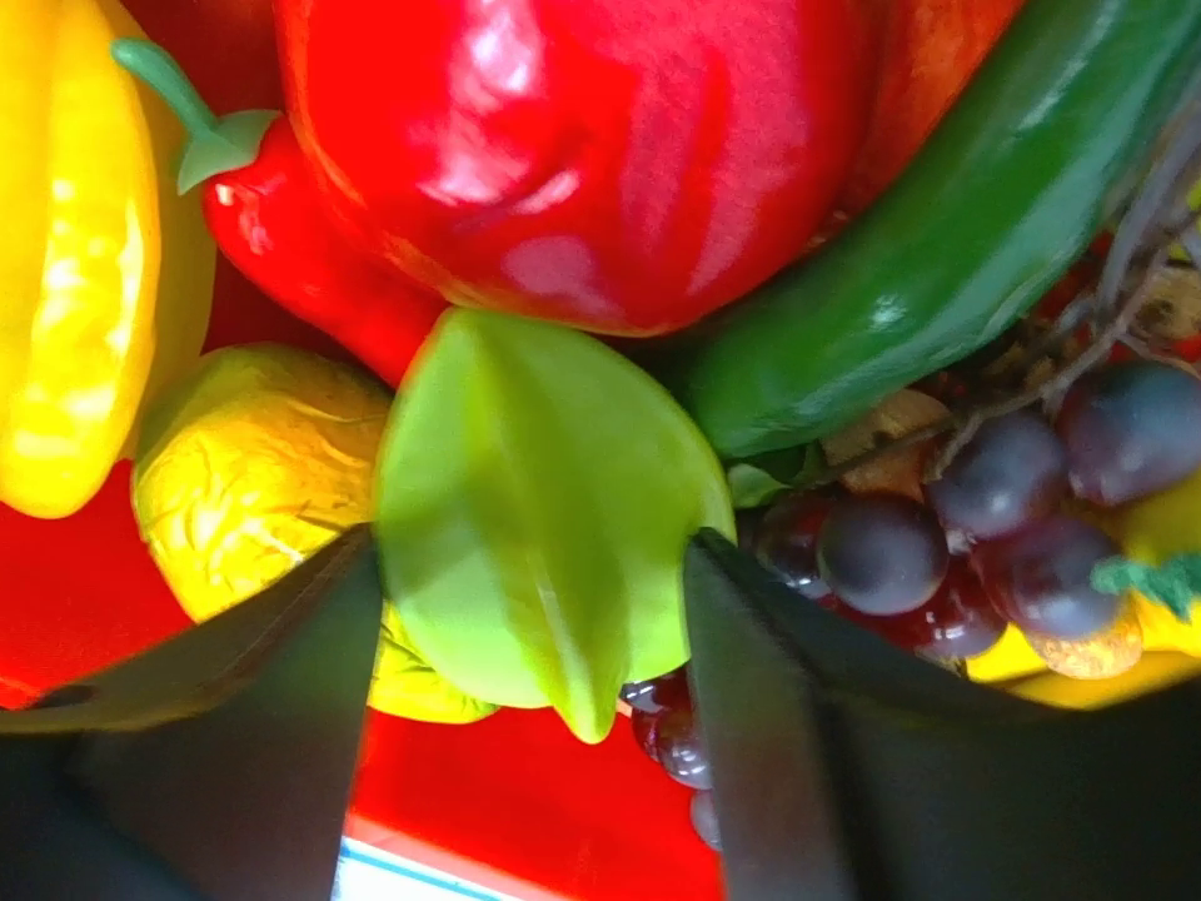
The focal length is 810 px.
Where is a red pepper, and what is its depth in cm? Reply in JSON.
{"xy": [567, 152], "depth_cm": 8.9}
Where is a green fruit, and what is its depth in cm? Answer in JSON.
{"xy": [548, 508], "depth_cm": 12.1}
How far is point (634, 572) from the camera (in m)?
0.130
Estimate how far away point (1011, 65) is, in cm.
8.8
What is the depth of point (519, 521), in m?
0.122
